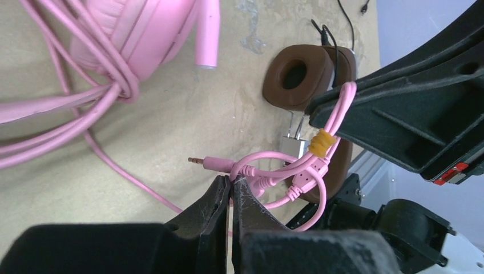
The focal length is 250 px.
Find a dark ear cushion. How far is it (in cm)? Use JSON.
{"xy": [299, 73], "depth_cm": 26.8}
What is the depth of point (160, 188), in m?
0.221
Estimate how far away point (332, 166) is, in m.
0.389
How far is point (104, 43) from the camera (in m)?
0.110
